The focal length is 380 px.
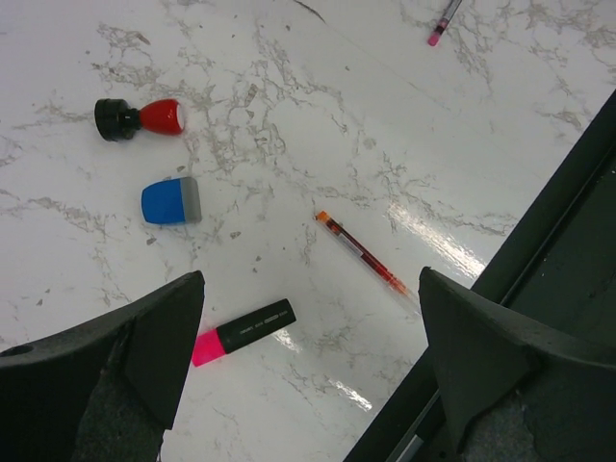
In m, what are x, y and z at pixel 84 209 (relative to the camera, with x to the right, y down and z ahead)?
(-0.235, -0.024, 0.384)

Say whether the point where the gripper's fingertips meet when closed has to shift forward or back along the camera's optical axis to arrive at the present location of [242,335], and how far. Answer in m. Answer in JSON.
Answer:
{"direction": "forward", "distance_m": 0.203}

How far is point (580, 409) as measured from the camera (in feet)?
0.195

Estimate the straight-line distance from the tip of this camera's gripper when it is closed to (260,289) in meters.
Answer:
0.232

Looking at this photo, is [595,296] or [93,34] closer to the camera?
[595,296]

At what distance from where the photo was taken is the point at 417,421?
36.1 cm

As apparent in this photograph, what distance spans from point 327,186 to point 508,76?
0.226 meters

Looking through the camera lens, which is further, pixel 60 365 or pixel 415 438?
pixel 415 438

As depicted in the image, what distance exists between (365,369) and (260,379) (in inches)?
4.00

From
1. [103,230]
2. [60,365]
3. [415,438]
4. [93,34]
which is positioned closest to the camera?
[60,365]

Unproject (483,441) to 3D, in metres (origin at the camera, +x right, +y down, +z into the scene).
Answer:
(0.042, 0.052, 0.093)

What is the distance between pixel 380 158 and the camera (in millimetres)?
387

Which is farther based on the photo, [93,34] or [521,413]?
[93,34]

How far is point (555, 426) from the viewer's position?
0.218 ft

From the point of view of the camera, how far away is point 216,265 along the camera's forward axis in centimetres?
37.6

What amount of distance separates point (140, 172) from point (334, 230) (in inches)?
8.23

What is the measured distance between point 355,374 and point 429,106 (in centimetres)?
28.3

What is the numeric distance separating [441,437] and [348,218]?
22.4cm

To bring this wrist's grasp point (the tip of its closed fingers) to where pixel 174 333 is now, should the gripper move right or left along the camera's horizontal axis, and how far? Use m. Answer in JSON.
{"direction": "left", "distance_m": 0.042}

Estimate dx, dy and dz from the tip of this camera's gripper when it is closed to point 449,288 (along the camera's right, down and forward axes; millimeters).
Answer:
(45, -1, -30)

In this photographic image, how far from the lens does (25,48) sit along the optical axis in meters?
0.406

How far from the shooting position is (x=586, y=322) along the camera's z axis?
360mm

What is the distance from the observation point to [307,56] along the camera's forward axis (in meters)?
0.401

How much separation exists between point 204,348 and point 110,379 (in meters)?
0.285

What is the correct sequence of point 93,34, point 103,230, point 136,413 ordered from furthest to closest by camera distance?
1. point 93,34
2. point 103,230
3. point 136,413

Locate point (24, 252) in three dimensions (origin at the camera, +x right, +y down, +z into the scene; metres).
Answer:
(-0.294, 0.021, 0.379)

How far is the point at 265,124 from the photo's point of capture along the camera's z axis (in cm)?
39.3
